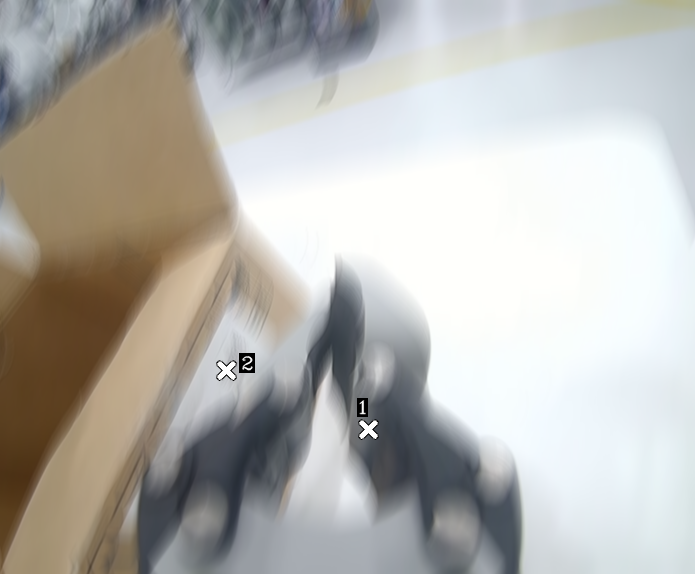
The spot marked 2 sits 20 cm from the camera.
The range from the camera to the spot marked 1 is 9 cm.
